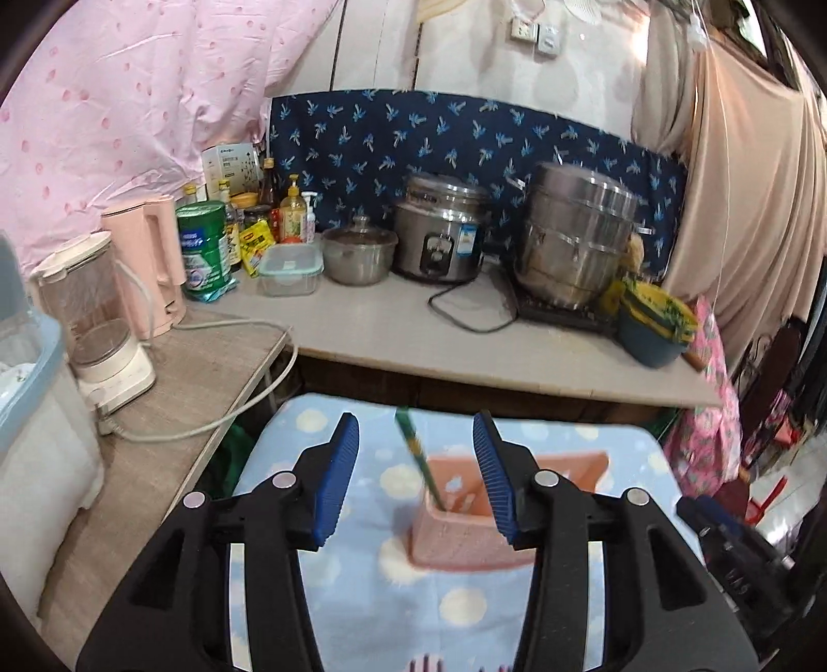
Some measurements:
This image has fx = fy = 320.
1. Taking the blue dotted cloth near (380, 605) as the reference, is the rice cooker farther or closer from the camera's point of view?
farther
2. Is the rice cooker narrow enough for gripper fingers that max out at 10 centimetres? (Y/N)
N
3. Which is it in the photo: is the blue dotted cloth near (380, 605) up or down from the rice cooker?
down
